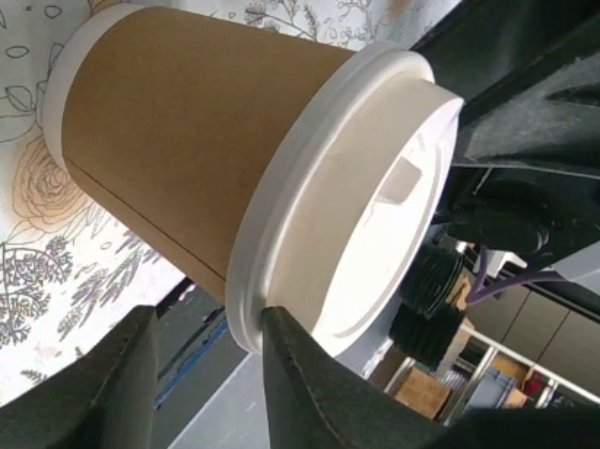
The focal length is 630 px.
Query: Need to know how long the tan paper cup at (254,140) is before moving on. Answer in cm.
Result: 11.7 cm.
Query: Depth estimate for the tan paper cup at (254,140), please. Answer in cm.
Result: 14.0 cm.
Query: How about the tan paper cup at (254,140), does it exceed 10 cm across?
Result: No.
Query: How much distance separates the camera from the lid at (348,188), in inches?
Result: 5.2 in.
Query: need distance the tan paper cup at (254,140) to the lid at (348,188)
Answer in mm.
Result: 24 mm.
